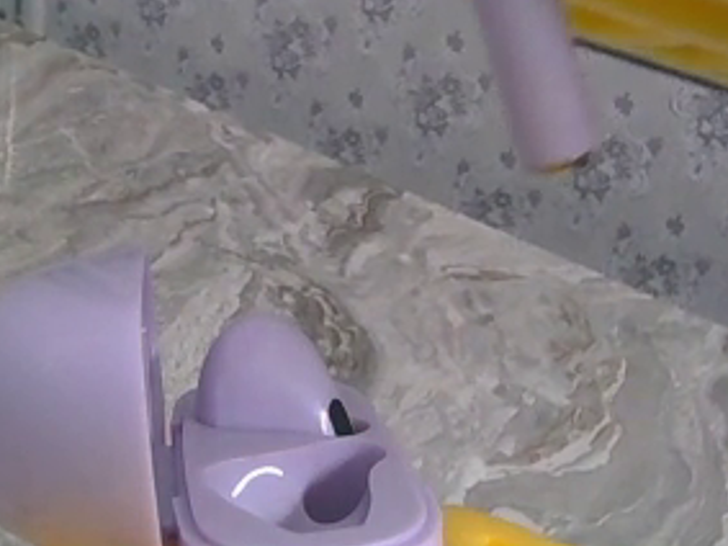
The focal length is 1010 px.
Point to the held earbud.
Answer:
[502,3]

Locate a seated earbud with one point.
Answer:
(263,361)

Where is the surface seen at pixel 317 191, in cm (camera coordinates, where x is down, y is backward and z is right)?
(-5.2, -63.2, -3.0)

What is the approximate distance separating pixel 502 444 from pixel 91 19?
0.501 meters

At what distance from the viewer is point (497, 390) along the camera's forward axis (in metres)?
0.517

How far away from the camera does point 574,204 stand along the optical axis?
0.698m

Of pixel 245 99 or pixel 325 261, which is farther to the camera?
pixel 245 99

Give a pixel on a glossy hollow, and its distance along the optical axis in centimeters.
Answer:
[322, 482], 8.0 centimeters

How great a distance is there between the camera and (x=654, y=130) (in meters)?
0.653

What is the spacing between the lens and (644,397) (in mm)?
540

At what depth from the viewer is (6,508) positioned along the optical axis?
73 millimetres

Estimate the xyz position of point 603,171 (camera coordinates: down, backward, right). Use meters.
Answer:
(-0.068, -0.680, 0.157)

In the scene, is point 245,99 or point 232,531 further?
point 245,99

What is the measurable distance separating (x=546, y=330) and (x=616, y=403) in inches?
2.26

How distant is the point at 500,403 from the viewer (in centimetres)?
51.0

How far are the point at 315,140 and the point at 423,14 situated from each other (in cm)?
13.2

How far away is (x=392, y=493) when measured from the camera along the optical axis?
0.077 m

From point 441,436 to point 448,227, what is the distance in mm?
185

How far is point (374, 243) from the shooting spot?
600 millimetres

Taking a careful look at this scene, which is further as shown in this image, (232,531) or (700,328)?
(700,328)
